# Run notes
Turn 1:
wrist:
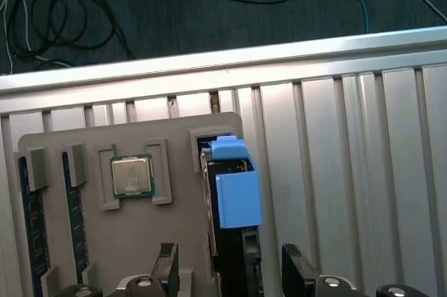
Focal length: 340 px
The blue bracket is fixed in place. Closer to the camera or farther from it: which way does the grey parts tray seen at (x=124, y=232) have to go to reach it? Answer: closer
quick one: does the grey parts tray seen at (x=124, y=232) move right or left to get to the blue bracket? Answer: right
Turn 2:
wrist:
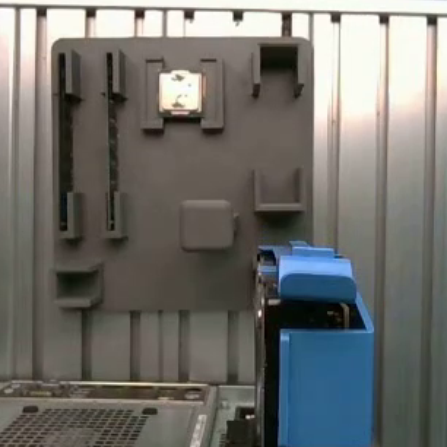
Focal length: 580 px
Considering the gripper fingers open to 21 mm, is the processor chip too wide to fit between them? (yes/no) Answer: yes
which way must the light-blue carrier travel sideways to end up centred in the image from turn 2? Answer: left
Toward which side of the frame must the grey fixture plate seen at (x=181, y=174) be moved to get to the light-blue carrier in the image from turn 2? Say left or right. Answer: right
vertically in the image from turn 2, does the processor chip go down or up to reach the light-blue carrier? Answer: down
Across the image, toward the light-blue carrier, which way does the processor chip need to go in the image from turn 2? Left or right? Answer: right
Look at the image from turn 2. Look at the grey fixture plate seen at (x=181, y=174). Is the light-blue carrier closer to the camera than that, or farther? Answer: closer
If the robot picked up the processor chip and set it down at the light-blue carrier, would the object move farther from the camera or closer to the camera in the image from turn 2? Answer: closer
